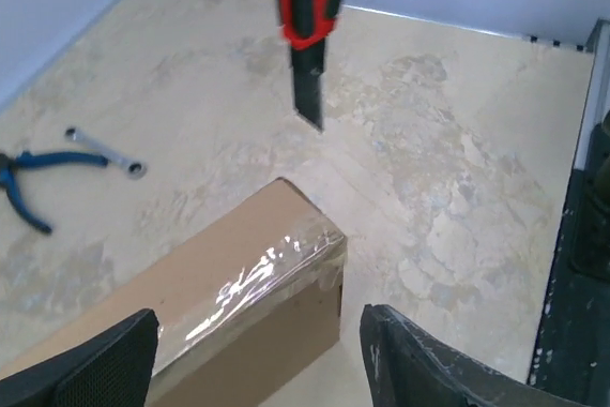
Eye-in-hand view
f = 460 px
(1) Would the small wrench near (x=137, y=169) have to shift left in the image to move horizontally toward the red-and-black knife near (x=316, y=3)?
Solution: No
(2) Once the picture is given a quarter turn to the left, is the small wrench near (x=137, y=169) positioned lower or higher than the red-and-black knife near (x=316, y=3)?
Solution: Lower
